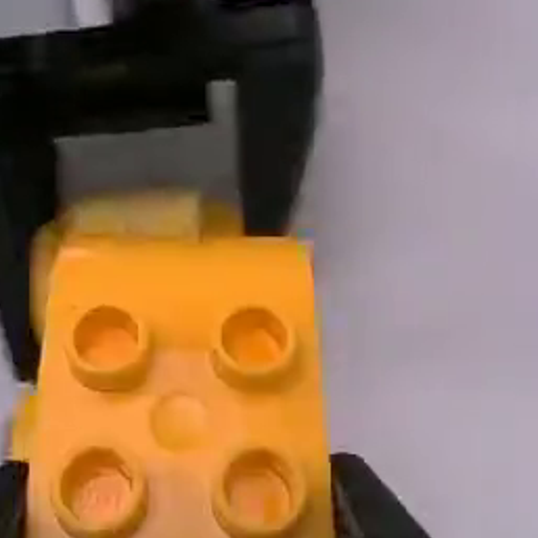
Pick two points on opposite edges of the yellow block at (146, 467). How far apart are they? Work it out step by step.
True size ≈ 3.1 cm
Opposite edges: (32, 467), (327, 467)
Size in the image = 327 − 32 = 295 px
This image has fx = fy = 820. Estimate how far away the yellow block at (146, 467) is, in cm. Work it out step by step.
Distance from the camera = focal length × true size ÷ size in the image = 820 × 3.1 ÷ 295 = 8.6 cm
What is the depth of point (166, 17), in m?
0.191
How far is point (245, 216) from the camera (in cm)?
19.8
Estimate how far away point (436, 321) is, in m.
0.230
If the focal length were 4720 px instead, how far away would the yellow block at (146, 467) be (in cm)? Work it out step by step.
Distance from the camera = focal length × true size ÷ size in the image = 4720 × 3.1 ÷ 295 = 49.6 cm
